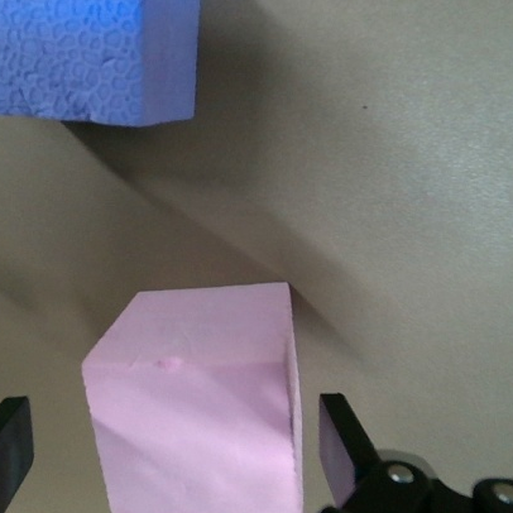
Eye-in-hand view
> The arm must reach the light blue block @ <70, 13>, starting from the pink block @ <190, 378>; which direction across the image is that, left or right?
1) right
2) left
2
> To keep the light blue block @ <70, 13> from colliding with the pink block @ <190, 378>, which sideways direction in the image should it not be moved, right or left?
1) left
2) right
2
